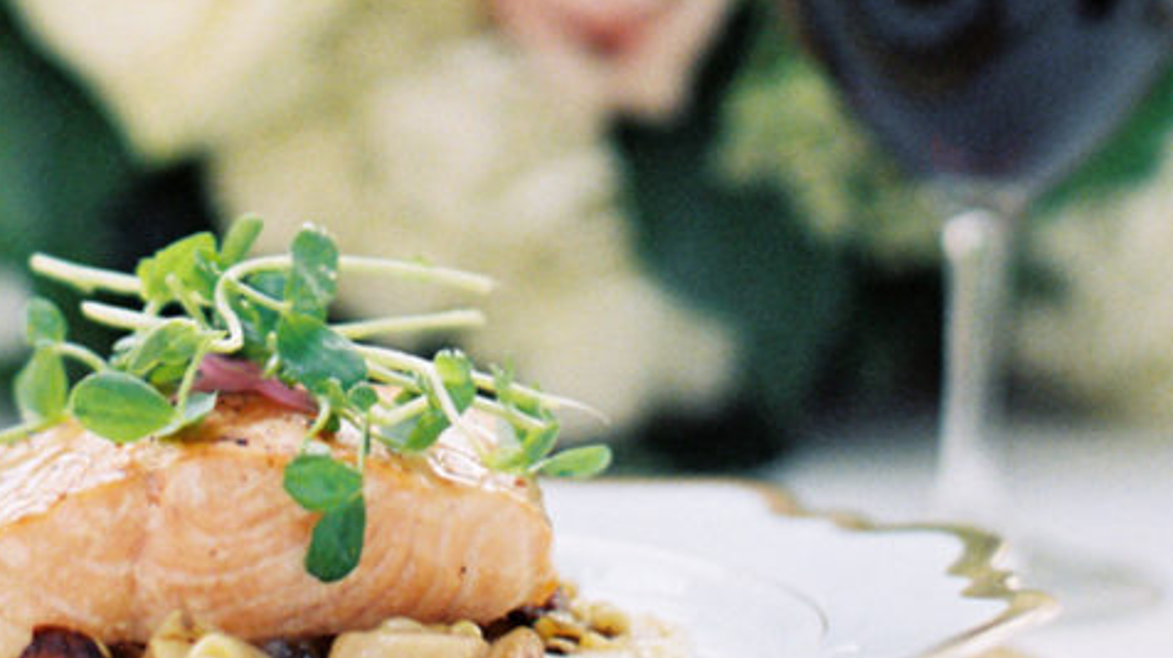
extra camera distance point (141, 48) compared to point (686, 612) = 0.20 m
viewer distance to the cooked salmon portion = 0.56 m
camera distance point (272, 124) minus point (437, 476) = 0.29 m
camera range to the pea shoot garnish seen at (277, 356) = 0.58 m
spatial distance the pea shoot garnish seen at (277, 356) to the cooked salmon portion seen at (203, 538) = 0.04 m
